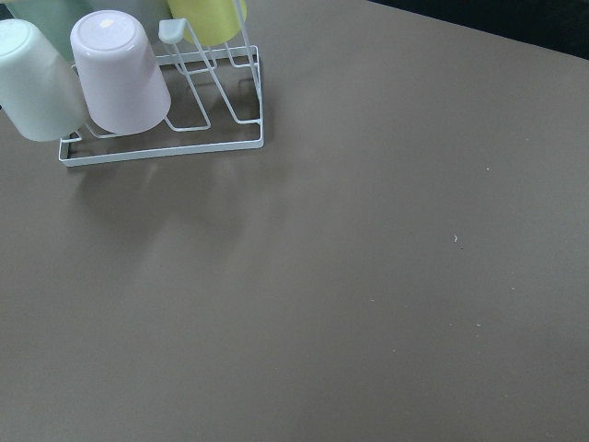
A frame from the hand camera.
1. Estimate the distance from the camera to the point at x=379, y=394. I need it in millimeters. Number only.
382
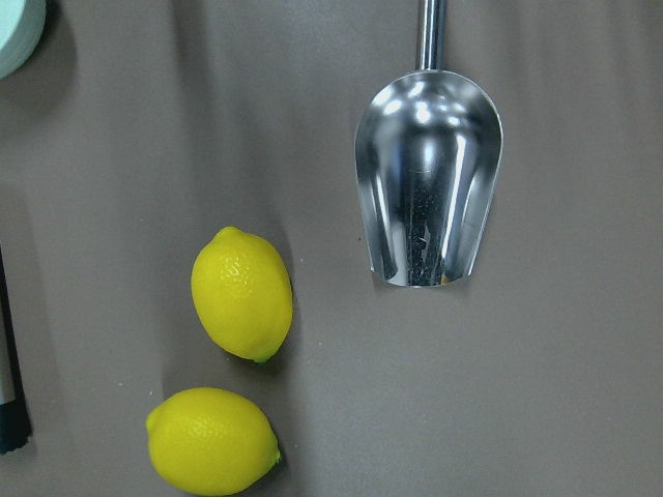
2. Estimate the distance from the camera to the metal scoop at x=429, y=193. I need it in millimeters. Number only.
326
